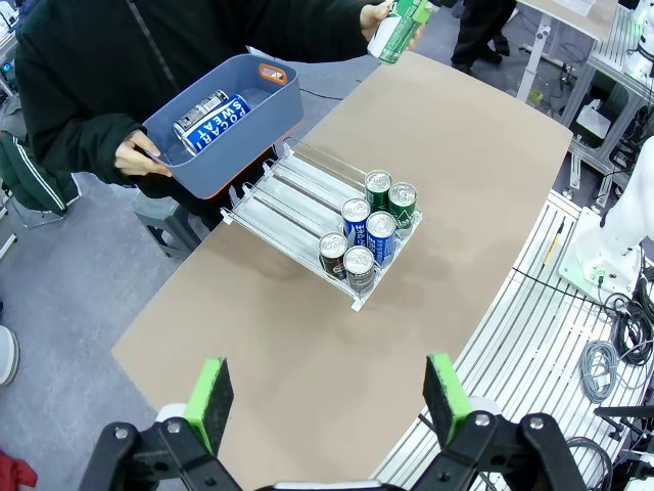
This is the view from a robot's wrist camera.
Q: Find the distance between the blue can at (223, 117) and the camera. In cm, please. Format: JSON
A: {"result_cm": 62.4}
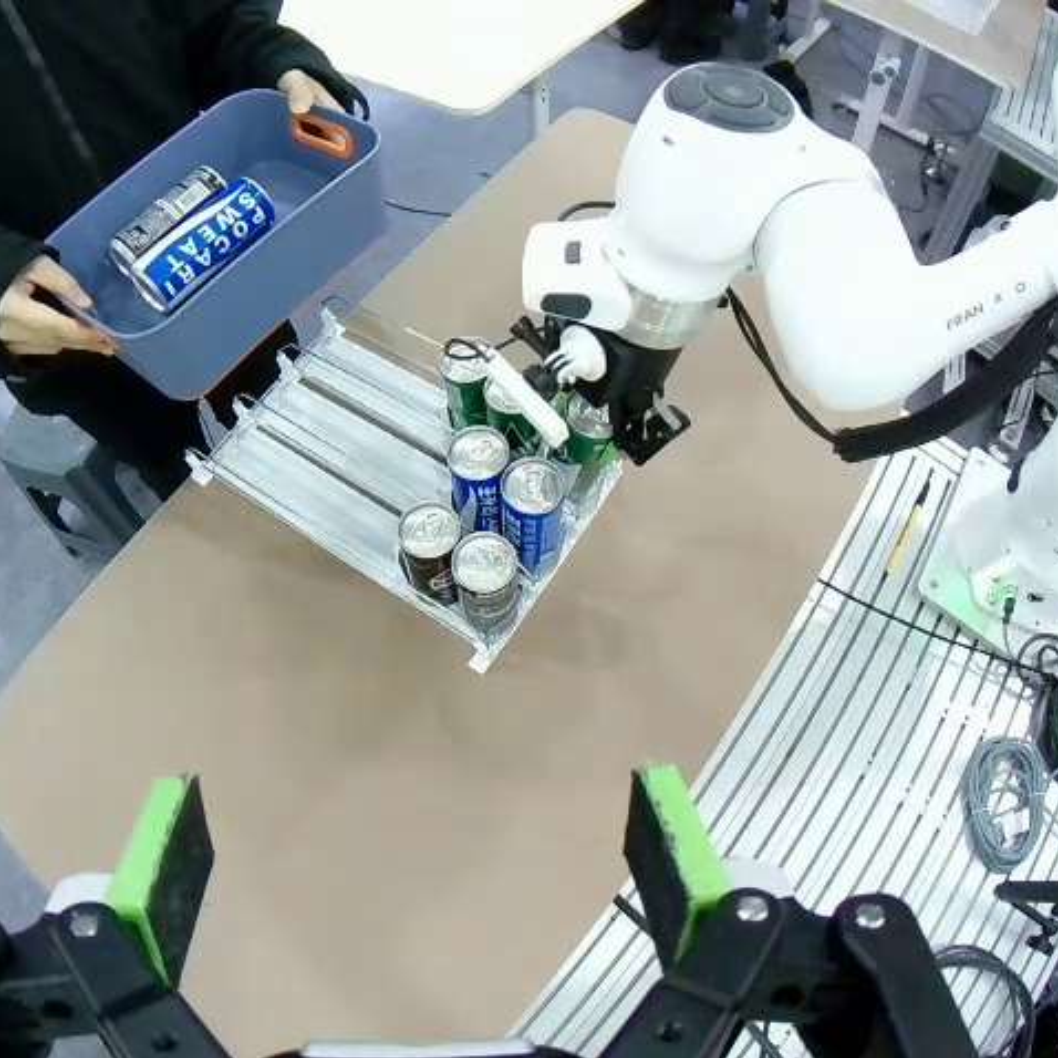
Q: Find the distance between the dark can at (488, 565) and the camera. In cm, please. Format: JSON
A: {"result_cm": 62.1}
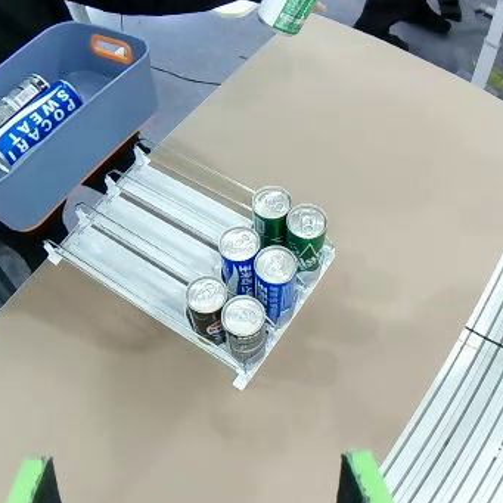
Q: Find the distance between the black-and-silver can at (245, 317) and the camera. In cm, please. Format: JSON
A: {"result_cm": 62.2}
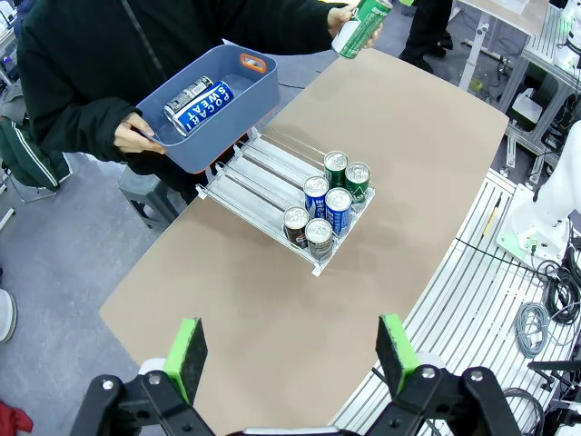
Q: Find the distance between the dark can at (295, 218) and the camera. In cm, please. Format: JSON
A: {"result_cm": 64.1}
